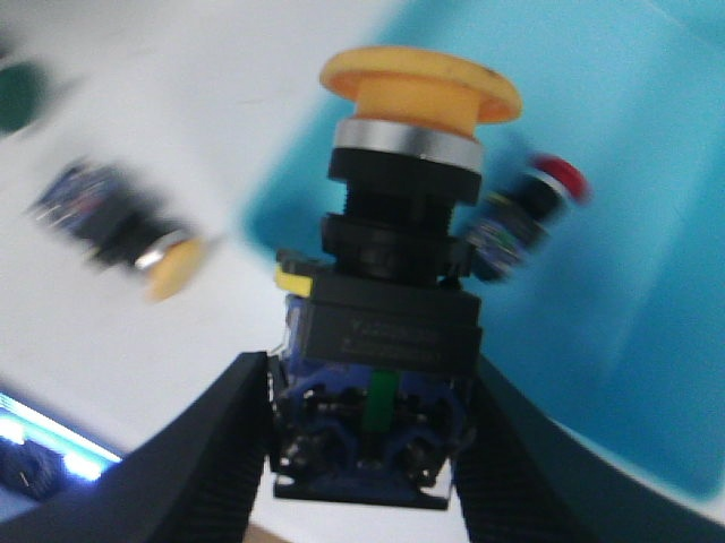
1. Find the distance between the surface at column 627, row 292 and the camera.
35.1 centimetres
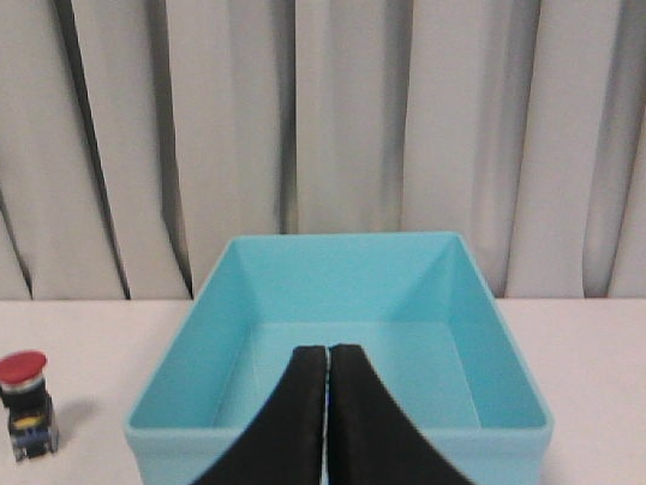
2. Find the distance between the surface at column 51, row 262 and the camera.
67.3 centimetres
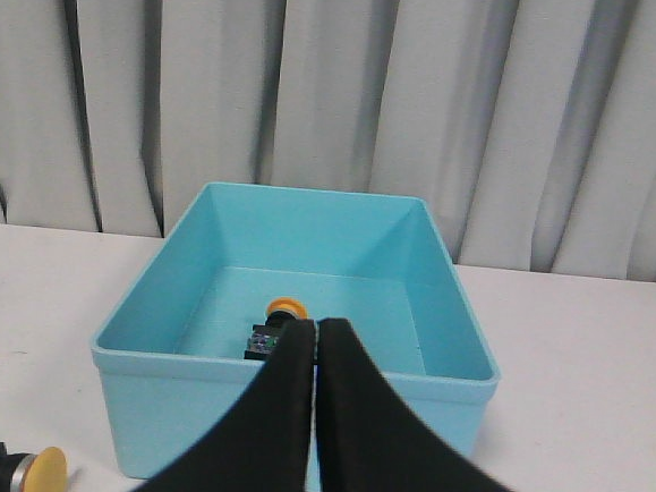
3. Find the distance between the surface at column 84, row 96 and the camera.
61.6 centimetres
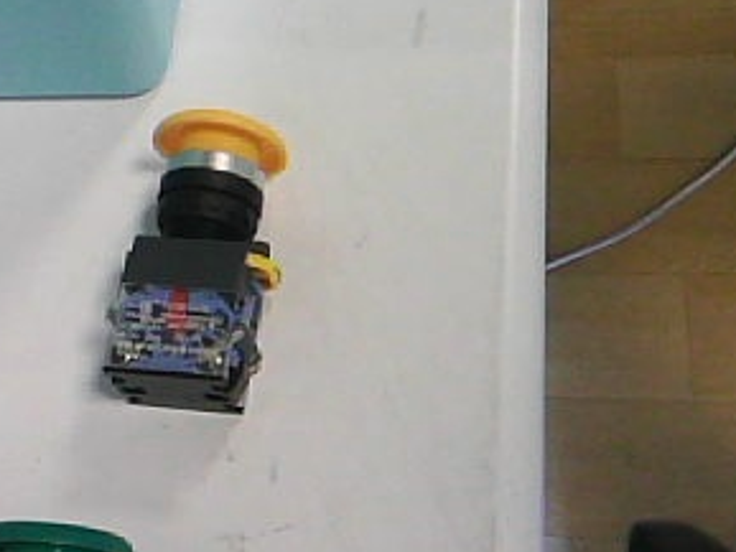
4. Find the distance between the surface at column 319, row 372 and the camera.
33.6 centimetres
